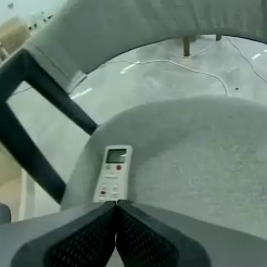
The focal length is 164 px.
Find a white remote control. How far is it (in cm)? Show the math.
Position in the image: (113, 174)
Opposite edges: (100, 172), (128, 175)
Size in pixels = sqrt((128 - 100)**2 + (175 - 172)**2) = 28 px
Real size ~ 4.1 cm
Distance = focal length * real size / size in pixels = 164 * 4.1 / 28 = 24.0 cm
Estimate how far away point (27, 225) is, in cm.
6.9
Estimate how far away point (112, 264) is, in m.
0.166
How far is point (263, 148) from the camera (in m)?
0.205
